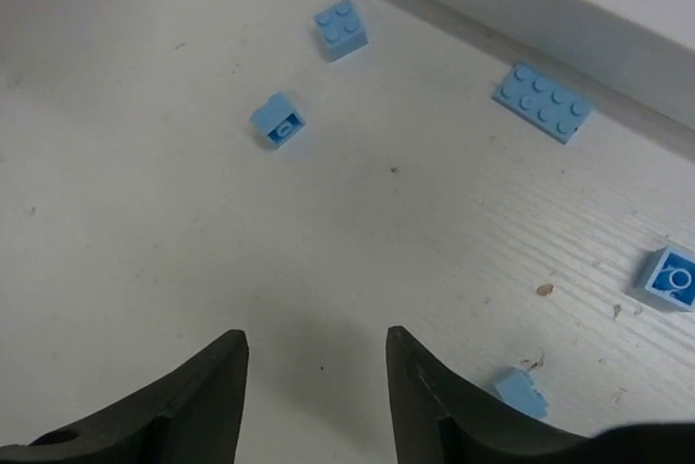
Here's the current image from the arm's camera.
**If the arm adds an item to the right end of the row formed by the blue cube seen at column 278, row 121 and the small blue brick seen at column 535, row 97, which one does it go next to, the small blue brick seen at column 535, row 97 or the blue cube seen at column 278, row 121?**
The small blue brick

**If the column index for the small blue brick seen at column 535, row 97 were accidentally copied from the blue cube seen at column 278, row 121, would it be too large or too small, with columns numbered left to right?**
Too small

